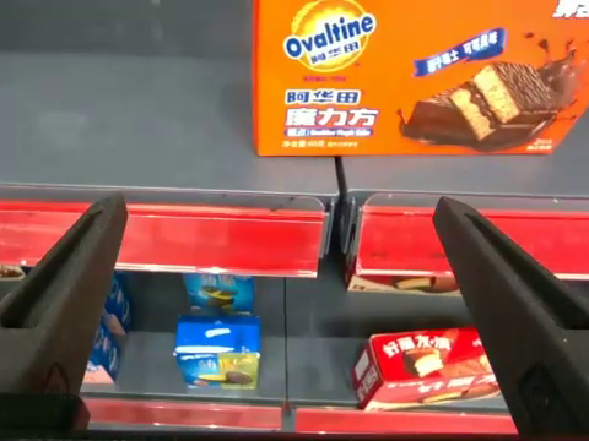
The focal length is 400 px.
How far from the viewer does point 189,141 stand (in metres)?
0.24

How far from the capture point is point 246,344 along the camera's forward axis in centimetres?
45.5

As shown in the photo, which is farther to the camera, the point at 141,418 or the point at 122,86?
the point at 141,418

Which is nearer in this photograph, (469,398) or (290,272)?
(290,272)

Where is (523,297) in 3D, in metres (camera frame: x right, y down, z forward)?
(0.048, 0.016, 0.089)

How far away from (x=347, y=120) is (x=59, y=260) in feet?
0.55

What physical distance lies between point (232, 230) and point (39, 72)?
193mm

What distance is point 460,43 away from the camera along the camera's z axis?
0.618 ft

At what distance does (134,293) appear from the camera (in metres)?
0.61

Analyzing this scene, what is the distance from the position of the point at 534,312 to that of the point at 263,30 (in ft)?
0.49

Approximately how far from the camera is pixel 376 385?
1.595 ft

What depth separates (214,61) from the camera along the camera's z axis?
29.0cm

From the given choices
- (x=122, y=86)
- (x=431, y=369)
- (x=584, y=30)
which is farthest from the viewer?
(x=431, y=369)

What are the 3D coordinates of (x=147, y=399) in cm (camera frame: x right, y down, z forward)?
(-20.0, 24.5, 52.3)

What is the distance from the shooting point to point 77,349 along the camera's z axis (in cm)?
8.2

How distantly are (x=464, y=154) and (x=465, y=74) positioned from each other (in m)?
0.06

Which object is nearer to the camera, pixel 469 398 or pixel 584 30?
pixel 584 30

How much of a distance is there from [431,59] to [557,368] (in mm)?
156

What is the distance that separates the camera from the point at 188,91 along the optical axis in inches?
10.47

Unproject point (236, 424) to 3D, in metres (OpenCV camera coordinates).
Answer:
(-0.082, 0.284, 0.545)

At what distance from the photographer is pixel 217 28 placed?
1.050 ft

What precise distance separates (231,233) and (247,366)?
31.8 centimetres

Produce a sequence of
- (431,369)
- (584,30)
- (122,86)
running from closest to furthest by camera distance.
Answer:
(584,30)
(122,86)
(431,369)
